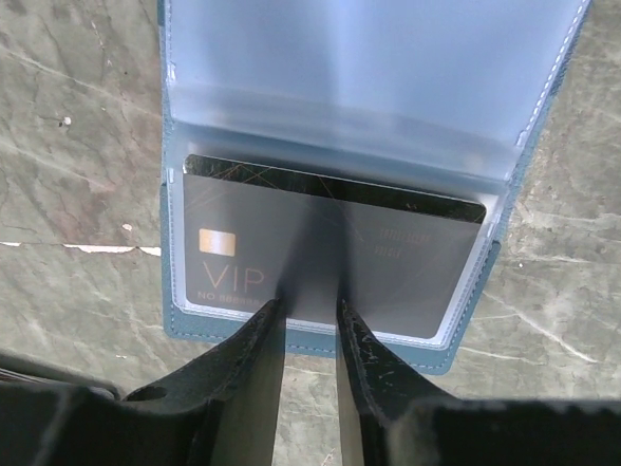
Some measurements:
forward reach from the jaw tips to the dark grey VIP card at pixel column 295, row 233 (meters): 0.011
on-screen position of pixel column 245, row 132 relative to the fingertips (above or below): above
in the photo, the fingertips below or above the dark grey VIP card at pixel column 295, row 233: below
